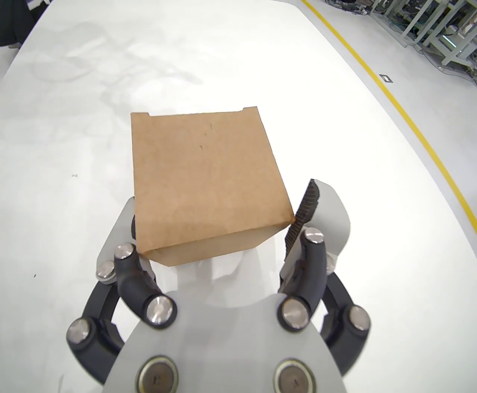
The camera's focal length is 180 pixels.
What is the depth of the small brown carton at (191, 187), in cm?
9.2
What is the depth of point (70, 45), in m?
0.26
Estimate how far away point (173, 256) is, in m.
0.10
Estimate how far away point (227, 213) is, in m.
0.09
